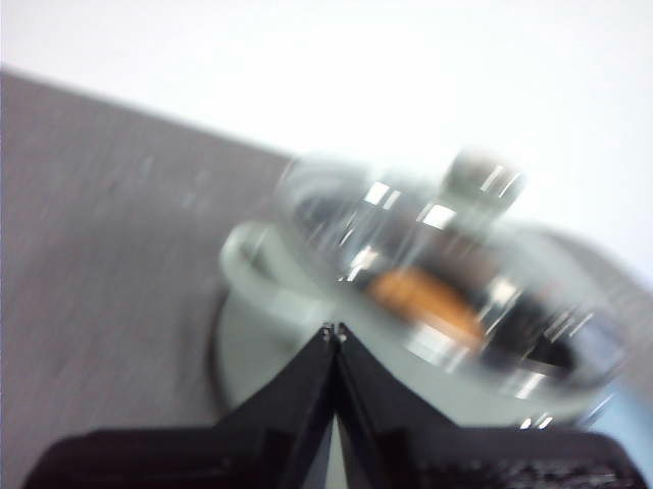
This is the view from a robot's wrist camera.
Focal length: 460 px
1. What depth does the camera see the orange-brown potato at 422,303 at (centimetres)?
About 34.5 centimetres
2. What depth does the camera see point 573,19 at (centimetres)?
About 82.4 centimetres
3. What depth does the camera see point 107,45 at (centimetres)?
About 66.8 centimetres
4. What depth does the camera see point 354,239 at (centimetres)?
About 38.0 centimetres
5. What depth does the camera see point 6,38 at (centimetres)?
About 62.9 centimetres
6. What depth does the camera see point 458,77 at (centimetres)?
About 83.1 centimetres
